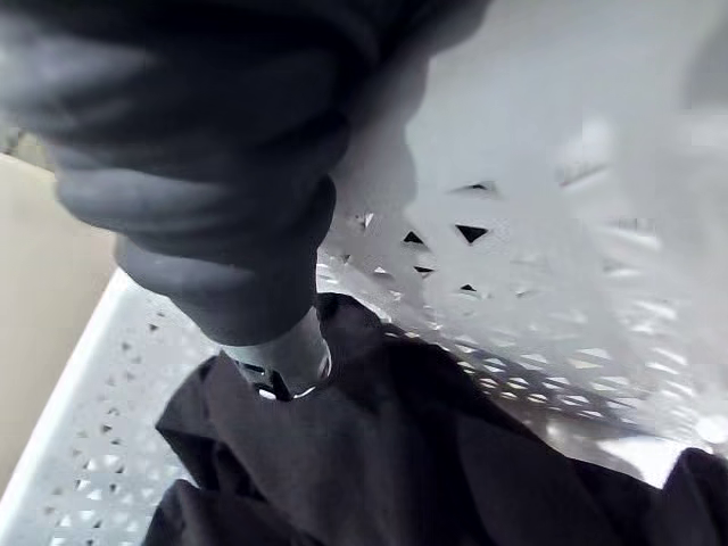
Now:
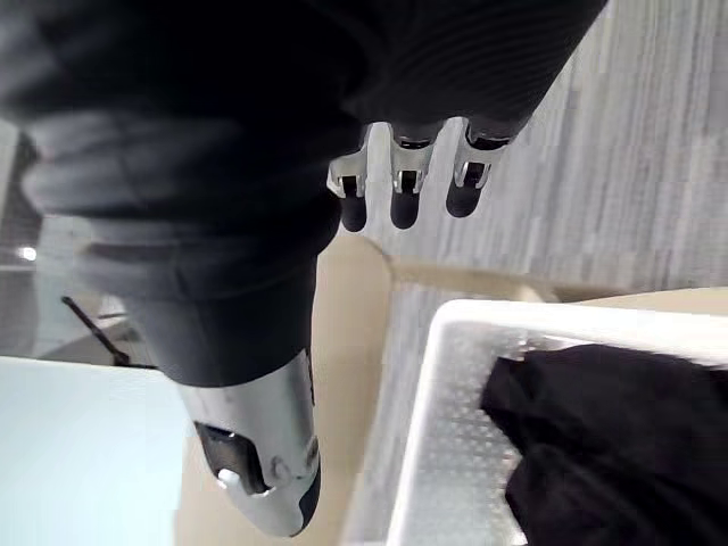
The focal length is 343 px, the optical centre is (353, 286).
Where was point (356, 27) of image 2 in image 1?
on the gripper
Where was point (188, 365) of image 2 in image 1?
on the gripper
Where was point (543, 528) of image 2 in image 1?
out of view
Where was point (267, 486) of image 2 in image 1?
on the gripper
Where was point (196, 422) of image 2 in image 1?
on the gripper
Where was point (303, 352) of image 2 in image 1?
on the gripper
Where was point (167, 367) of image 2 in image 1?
on the gripper
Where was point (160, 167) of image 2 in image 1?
on the gripper
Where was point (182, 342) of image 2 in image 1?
on the gripper
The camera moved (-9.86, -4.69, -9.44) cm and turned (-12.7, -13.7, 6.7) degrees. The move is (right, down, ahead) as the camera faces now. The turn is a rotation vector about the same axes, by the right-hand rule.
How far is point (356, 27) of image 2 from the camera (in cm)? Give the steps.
Same point in image 1: it moves with the camera, so can't triangulate
Depth by eye ≈ 4.3 cm
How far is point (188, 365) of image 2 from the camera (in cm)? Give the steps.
Same point in image 1: it moves with the camera, so can't triangulate
Depth by eye ≈ 6.5 cm
